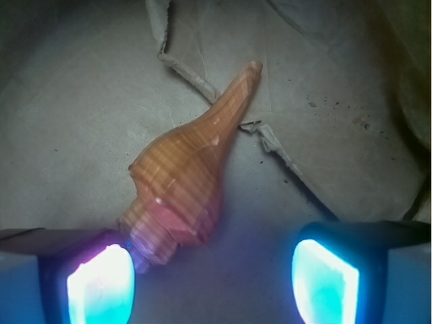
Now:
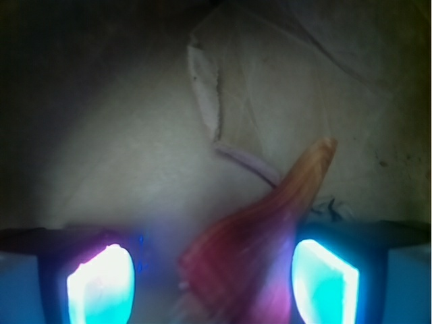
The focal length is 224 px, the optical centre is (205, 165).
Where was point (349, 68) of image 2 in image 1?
[291, 19]
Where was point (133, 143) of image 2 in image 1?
[96, 57]
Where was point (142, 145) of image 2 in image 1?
[103, 59]
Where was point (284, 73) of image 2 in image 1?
[234, 16]
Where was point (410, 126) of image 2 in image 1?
[342, 77]
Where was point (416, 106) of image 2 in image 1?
[349, 59]
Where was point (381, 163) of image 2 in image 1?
[310, 103]
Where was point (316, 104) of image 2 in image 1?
[258, 46]
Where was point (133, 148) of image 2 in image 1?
[95, 61]
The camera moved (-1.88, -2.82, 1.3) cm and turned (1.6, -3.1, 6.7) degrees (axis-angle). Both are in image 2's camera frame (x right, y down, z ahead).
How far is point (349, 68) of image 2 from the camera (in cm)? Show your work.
Match in image 1: (291, 19)
Lens distortion: too large to triangulate
Estimated depth ≈ 7.8 cm
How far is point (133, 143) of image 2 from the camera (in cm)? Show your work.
Match in image 1: (96, 57)
Lens distortion: small
With the camera's turn undone = (96, 57) rotated by (-1.6, 3.1, -6.7) degrees = (101, 79)
Disparity in y = 79 − 143 = -64 px
Pixels from centre = 79 − 165 = -86 px
Depth = (focal length × move down − pixels from centre × move ahead) ÷ disparity = (224 × (-2.82) − (-86) × 1.3) ÷ (-64) = (-631.68 − (-111.8)) ÷ (-64) = -519.88 ÷ (-64) = 8.1 cm
